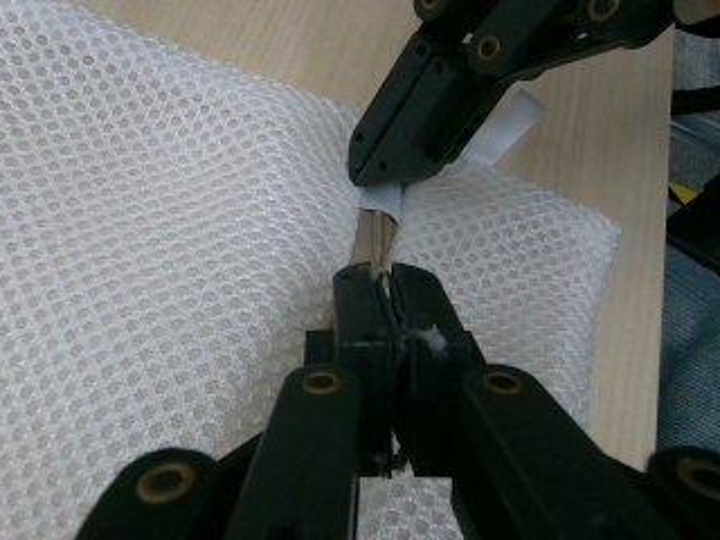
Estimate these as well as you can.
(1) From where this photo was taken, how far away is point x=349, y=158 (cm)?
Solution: Roughly 14.4 cm.
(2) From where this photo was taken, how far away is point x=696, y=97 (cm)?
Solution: Roughly 116.9 cm.
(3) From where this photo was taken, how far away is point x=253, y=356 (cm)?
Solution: Roughly 12.3 cm.
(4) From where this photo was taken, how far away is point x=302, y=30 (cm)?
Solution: Roughly 16.3 cm.
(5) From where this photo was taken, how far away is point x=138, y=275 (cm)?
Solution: Roughly 12.3 cm.
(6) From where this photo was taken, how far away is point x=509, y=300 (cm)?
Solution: Roughly 14.6 cm.
